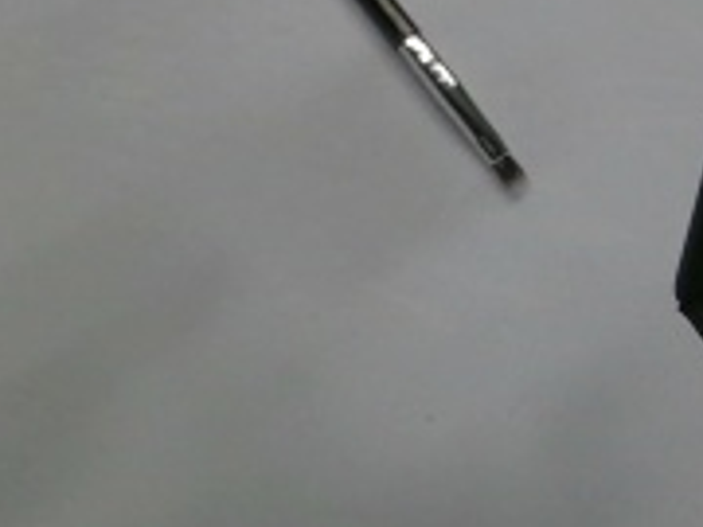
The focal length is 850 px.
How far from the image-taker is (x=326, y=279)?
16.1cm

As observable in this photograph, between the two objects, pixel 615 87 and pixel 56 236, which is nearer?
pixel 56 236

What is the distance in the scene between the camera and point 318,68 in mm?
170

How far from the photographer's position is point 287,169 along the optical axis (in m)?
0.164

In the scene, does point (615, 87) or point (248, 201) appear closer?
point (248, 201)

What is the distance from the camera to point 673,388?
170mm

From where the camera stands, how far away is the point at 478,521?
0.518ft

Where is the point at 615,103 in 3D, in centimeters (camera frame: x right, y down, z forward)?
(5.3, -3.3, 18.1)

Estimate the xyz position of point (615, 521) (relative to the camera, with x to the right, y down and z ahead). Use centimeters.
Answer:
(4.7, 4.6, 16.3)

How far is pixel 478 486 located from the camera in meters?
0.159

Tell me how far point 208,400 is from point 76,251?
3.7cm

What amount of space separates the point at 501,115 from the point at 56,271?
93 mm

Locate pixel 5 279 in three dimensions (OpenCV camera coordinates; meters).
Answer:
(-0.064, 0.003, 0.149)

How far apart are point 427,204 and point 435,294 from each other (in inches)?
0.70

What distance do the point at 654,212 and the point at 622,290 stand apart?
18 millimetres

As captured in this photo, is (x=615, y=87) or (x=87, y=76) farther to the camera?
(x=615, y=87)

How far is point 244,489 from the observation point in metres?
0.150

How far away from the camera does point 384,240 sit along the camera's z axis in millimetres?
165

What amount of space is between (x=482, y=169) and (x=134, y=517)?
9.3 centimetres

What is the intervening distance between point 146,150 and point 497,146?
2.75 inches

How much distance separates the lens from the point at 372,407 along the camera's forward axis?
0.519 feet
